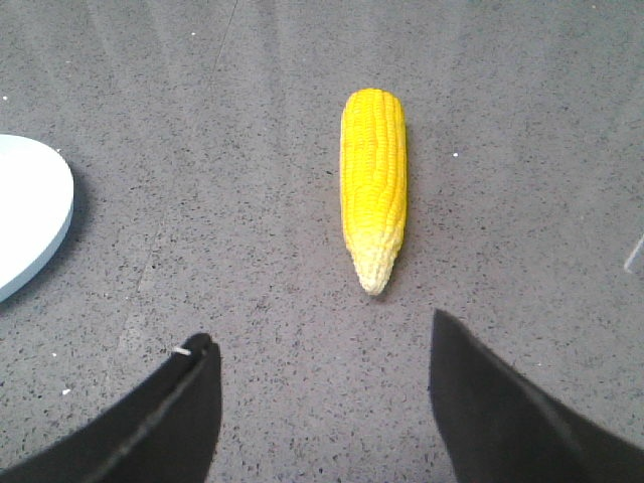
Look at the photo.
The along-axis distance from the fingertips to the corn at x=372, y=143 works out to 25.2 cm.
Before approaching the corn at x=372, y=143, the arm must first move 3.3 cm right and 0.5 cm up.
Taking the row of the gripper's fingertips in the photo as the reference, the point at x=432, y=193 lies above it.
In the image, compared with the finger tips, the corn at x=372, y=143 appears higher.
